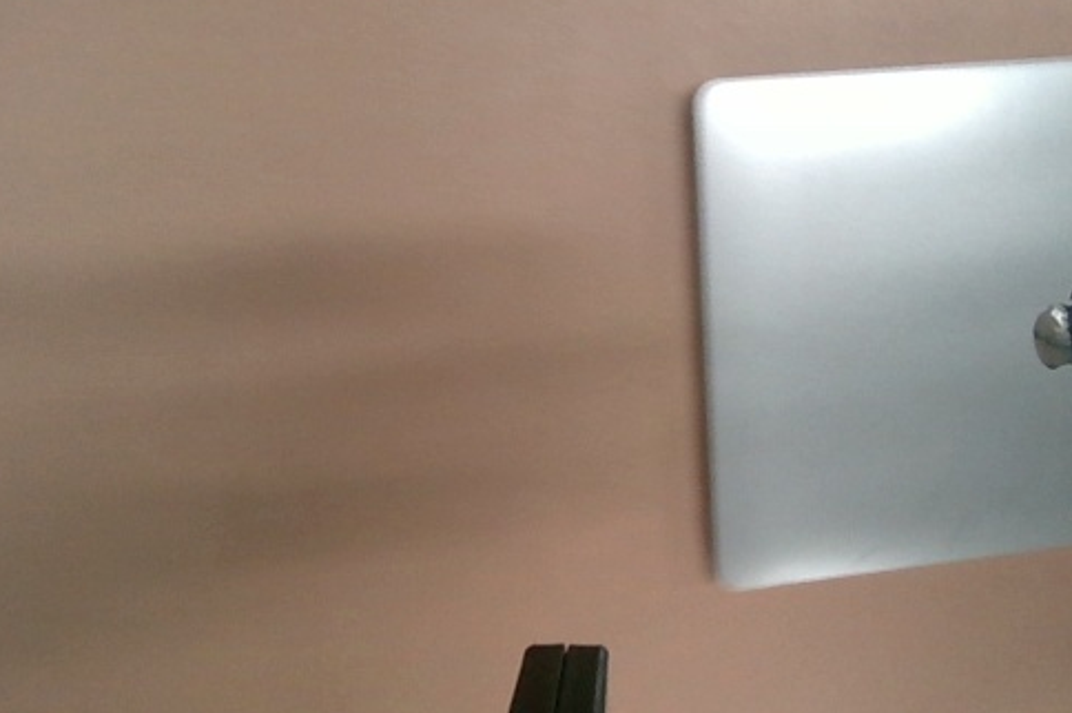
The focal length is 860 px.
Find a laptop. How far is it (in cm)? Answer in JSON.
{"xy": [1015, 293], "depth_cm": 35.3}
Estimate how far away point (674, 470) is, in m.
0.362
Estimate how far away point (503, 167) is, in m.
0.317
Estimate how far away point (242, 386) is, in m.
0.328
